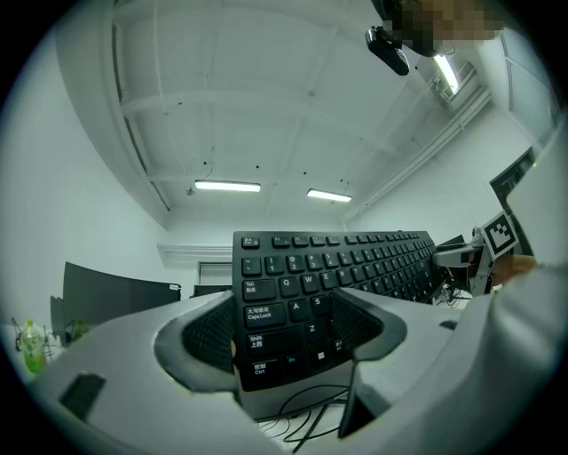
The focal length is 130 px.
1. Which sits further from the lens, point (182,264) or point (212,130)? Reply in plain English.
Point (182,264) is deeper.
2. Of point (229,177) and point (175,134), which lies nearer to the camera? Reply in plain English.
Going with point (175,134).
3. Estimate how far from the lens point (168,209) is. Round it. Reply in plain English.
Somewhere near 3.1 meters.
